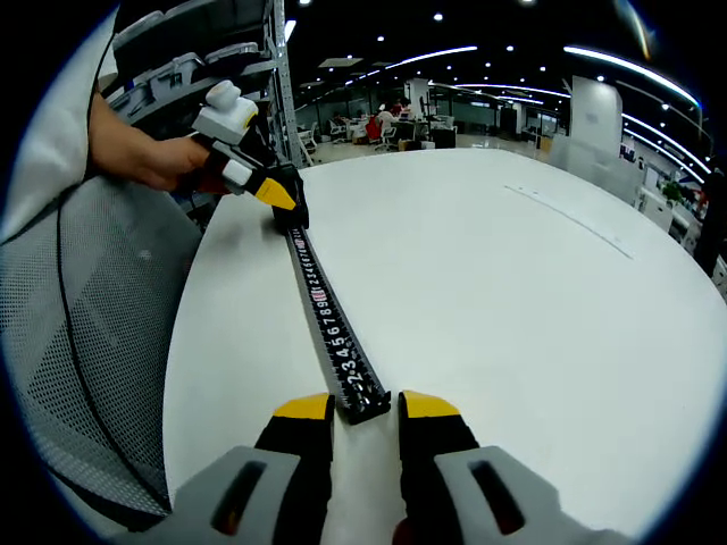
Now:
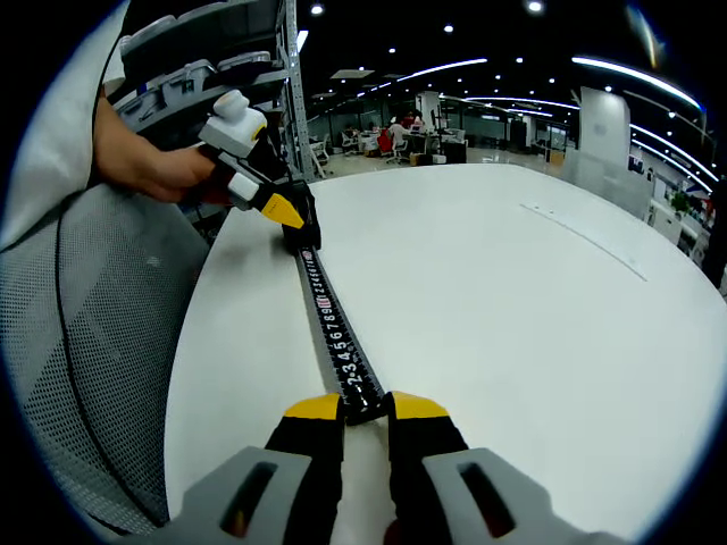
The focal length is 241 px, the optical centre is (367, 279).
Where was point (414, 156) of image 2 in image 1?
[402, 142]
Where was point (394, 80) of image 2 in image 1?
[383, 67]
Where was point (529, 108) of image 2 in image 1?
[520, 95]
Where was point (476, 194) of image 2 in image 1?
[464, 177]
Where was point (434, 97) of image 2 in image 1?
[423, 84]
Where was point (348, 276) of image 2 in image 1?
[339, 254]
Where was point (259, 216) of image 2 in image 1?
[252, 199]
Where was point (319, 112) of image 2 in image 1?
[307, 101]
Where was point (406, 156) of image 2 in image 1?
[394, 142]
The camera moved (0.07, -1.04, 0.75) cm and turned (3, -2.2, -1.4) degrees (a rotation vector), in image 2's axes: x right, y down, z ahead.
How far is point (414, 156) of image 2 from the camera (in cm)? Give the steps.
Match in image 1: (402, 142)
Lens distortion: too large to triangulate
Estimated depth ≈ 412.0 cm
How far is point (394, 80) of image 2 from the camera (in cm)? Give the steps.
Match in image 1: (383, 67)
Lens distortion: too large to triangulate
Estimated depth ≈ 449.0 cm
